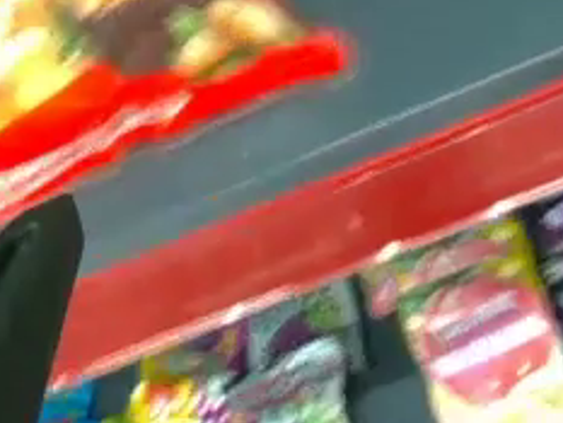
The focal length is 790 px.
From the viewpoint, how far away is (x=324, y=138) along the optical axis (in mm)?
293

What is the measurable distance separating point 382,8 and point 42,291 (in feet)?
0.78

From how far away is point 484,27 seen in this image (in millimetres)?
292

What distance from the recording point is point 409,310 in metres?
0.65

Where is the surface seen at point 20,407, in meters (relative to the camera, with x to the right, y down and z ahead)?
(-0.033, 0.025, 0.103)

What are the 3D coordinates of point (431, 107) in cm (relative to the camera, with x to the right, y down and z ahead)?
(5.4, -3.6, 28.1)

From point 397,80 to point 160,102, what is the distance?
0.09 metres

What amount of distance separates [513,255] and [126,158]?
0.41m

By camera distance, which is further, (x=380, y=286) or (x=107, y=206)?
(x=380, y=286)

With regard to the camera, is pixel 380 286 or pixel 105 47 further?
pixel 380 286

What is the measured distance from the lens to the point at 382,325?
0.70m

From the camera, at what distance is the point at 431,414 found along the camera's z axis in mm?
639

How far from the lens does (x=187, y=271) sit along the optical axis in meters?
0.30

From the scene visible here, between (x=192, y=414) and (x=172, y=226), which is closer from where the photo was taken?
(x=172, y=226)

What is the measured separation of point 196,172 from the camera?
1.014 ft

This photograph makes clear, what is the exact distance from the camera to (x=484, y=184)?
0.28 m

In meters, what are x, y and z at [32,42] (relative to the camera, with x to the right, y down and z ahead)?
(-0.092, -0.062, 0.308)

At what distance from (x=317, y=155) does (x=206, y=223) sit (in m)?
0.05

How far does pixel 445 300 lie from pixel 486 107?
0.39 meters

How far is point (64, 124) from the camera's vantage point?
31.7cm

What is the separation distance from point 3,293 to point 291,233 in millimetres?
193
